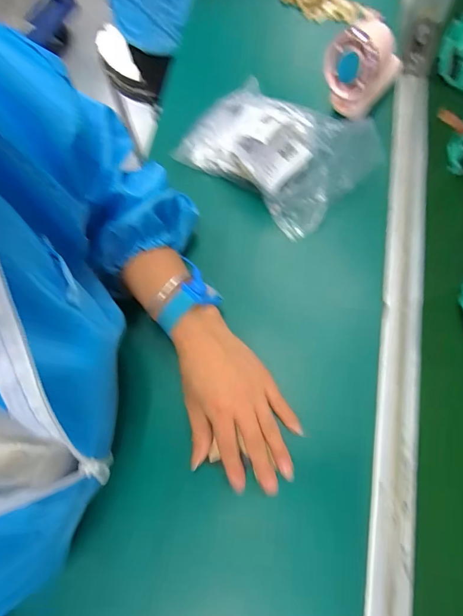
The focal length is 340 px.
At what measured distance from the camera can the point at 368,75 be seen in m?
0.404

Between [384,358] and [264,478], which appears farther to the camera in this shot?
[384,358]

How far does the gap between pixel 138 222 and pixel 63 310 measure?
0.435 feet

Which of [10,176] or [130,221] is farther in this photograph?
[130,221]

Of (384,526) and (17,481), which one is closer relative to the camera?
(17,481)

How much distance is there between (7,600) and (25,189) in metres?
0.259

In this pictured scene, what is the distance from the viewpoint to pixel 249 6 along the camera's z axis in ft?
2.236

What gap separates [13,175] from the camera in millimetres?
221

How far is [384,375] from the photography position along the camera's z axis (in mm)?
322

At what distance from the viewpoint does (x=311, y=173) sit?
1.251 ft

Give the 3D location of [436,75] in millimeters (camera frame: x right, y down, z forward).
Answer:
(280, -303, 487)

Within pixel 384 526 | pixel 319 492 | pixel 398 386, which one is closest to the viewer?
pixel 384 526

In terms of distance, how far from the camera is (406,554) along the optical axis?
9.88 inches

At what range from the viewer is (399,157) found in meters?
0.427

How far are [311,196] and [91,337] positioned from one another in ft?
0.898

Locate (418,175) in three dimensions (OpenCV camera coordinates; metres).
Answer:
(0.239, -0.160, 0.439)

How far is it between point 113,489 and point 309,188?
0.395 meters

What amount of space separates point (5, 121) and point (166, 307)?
0.516ft

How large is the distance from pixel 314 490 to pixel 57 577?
0.274 m

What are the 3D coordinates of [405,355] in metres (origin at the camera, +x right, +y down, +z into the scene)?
(0.177, 0.052, 0.322)

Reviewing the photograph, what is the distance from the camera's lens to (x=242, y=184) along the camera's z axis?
423 millimetres

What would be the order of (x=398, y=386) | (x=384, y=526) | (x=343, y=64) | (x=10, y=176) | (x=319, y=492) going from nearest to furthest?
(x=10, y=176), (x=384, y=526), (x=398, y=386), (x=319, y=492), (x=343, y=64)

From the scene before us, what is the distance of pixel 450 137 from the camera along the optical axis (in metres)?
0.445
